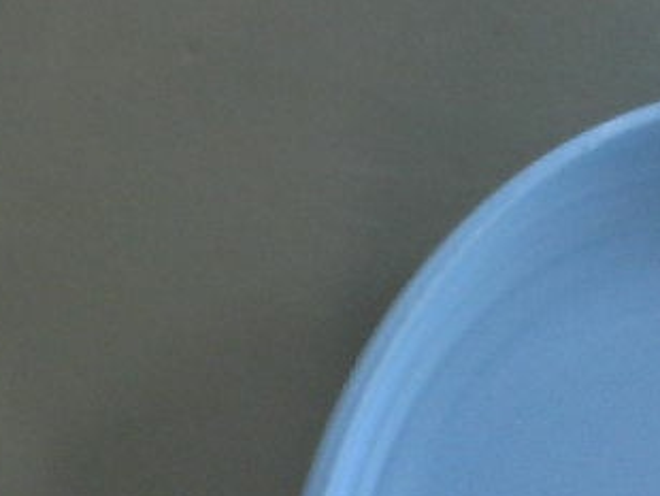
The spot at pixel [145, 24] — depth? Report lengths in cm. 20.2 cm
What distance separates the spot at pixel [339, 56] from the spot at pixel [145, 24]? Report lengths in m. 0.043 m
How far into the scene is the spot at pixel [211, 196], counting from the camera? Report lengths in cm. 20.8 cm
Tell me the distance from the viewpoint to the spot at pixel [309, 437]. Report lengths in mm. 214 mm
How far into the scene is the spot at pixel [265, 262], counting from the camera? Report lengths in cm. 21.2 cm
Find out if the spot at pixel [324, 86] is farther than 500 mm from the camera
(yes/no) no
